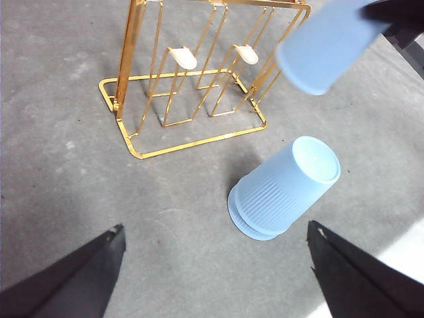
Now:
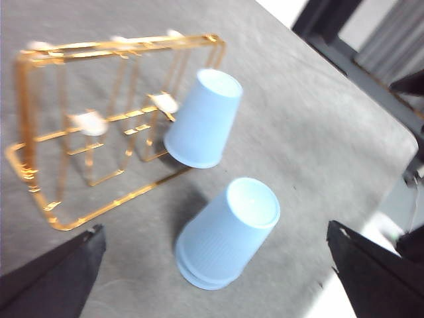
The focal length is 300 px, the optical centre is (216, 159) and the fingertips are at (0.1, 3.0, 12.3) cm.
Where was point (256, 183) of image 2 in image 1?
[320, 143]
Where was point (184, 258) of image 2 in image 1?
[237, 204]
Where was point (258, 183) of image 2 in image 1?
[322, 143]
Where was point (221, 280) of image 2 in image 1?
[268, 231]
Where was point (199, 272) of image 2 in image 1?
[249, 219]
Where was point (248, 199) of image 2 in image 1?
[311, 156]
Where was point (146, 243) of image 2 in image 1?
[204, 186]
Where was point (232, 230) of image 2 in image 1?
[292, 180]
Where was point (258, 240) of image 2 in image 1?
[314, 194]
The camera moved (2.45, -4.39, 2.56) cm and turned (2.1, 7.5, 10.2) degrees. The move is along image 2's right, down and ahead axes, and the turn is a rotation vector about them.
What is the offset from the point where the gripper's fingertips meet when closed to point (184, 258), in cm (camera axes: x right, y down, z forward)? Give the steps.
Match in image 1: (237, 204)
Lens distortion: small
With the camera's turn undone = (237, 204) rotated by (-2.1, -7.5, -10.2) degrees = (207, 214)
Disparity in y = 214 - 258 = -44 px
Pixels from centre = 214 - 159 = 55 px
Depth = (focal length · move down - pixels from centre · move ahead) / disparity = (300 · (-4.39) - 55 · 2.56) / (-44) = (-1317 - 140.8) / (-44) = -1457.8 / (-44) = 33.1 cm
Right of the camera = (x - centre x) · depth / focal length = (184 - 216) · 33.1 / 300 = -3.5 cm
Down from the camera = (y - centre y) · depth / focal length = (258 - 159) · 33.1 / 300 = 10.9 cm
Offset = (right, down, depth) - fingertips = (-3.5, 10.9, 33.1) - (0.1, 3.0, 12.3) = (-3.6, 7.9, 20.8) cm
Between the fingers? no
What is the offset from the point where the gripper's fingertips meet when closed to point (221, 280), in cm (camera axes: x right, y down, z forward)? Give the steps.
Match in image 1: (268, 231)
Lens distortion: small
With the camera's turn undone = (268, 231) rotated by (-2.1, -7.5, -10.2) degrees = (241, 235)
Disparity in y = 235 - 280 = -45 px
Pixels from centre = 235 - 159 = 76 px
Depth = (focal length · move down - pixels from centre · move ahead) / disparity = (300 · (-4.39) - 76 · 2.56) / (-45) = (-1317 - 194.56) / (-45) = -1511.56 / (-45) = 33.6 cm
Right of the camera = (x - centre x) · depth / focal length = (221 - 216) · 33.6 / 300 = 0.6 cm
Down from the camera = (y - centre y) · depth / focal length = (280 - 159) · 33.6 / 300 = 13.6 cm
Offset = (right, down, depth) - fingertips = (0.6, 13.6, 33.6) - (0.1, 3.0, 12.3) = (0.5, 10.6, 21.3) cm
Between the fingers? no
